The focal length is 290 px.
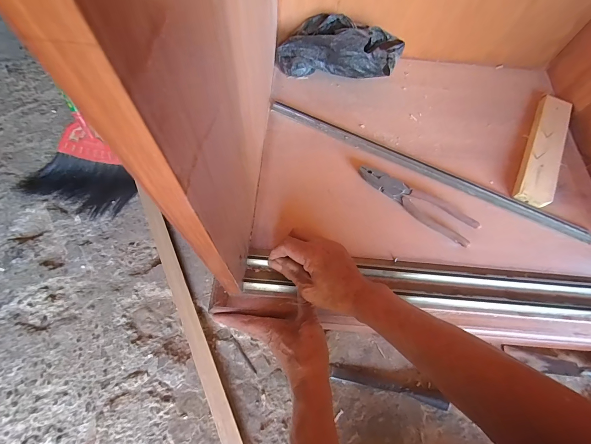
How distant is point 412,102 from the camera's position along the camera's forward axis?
0.562m

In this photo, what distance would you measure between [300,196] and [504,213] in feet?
1.056

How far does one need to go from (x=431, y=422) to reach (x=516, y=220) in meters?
0.341

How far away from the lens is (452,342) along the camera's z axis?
0.284 meters

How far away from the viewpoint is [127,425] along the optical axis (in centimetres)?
44.5

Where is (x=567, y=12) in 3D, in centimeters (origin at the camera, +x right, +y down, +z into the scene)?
(48.9, -37.6, 52.4)

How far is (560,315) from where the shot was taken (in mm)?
415

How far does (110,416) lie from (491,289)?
598mm

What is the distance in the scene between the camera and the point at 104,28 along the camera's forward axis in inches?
3.03

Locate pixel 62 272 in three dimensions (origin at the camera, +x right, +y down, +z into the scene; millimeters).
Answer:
(-428, 92, 535)

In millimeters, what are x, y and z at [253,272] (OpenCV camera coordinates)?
(-60, 71, 415)

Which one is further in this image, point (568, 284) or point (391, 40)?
point (391, 40)

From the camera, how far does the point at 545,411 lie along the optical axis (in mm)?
237

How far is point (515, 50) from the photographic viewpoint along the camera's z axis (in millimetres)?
586

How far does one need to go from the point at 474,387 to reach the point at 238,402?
1.157 ft

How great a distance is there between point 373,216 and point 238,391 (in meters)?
0.355

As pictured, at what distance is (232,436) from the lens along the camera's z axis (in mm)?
439

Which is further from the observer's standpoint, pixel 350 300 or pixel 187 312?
pixel 187 312

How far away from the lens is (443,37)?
0.575 metres

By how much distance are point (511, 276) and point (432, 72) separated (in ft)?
1.394

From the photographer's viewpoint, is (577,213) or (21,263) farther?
(21,263)

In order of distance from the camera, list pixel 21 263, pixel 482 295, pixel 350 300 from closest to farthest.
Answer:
pixel 350 300, pixel 482 295, pixel 21 263

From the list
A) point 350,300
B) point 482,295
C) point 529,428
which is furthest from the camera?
point 482,295
